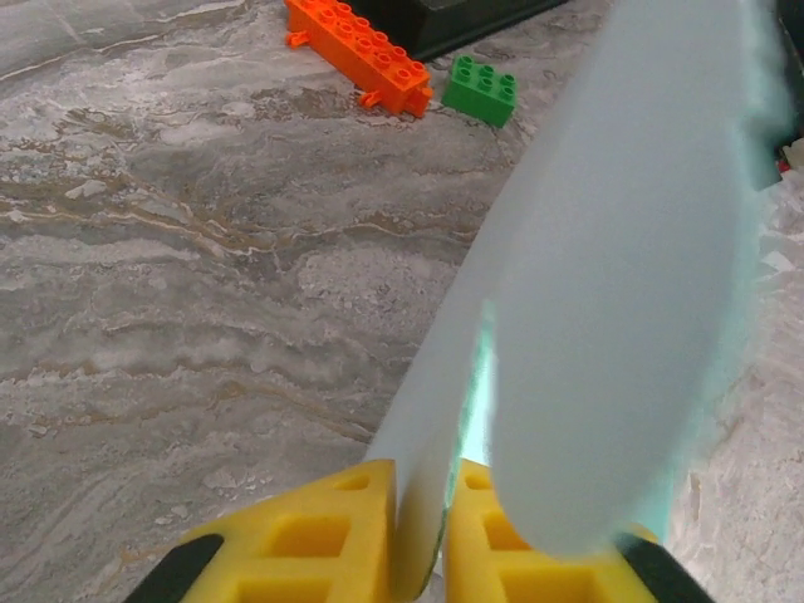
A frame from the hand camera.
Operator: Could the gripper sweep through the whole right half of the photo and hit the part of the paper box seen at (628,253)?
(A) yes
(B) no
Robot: (A)
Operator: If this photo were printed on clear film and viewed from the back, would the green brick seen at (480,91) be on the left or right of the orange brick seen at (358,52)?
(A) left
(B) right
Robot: (A)
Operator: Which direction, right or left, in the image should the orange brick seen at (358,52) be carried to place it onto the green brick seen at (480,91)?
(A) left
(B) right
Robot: (B)
